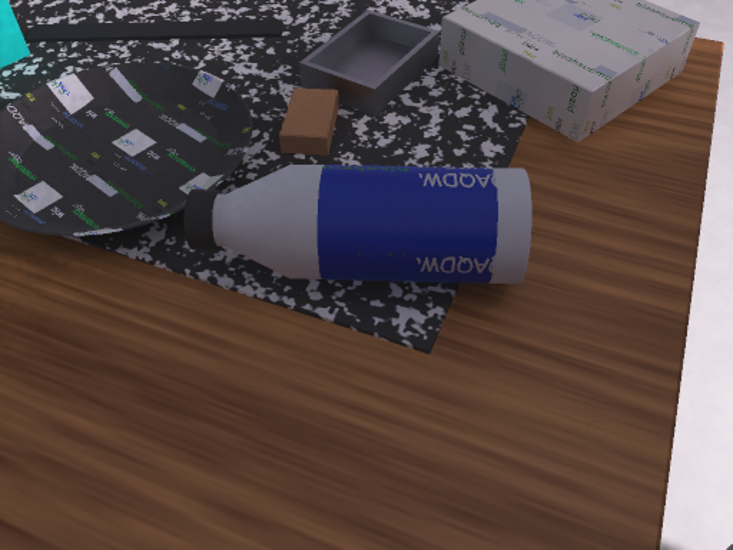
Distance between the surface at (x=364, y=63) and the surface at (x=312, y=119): 8.6 cm
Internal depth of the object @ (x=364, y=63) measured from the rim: 1.6 cm
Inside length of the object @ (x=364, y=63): 7.5 cm
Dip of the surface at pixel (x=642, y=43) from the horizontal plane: 0 degrees
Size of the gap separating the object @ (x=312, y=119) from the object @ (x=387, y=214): 6.0 cm
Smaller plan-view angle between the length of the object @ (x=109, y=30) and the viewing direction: 90 degrees
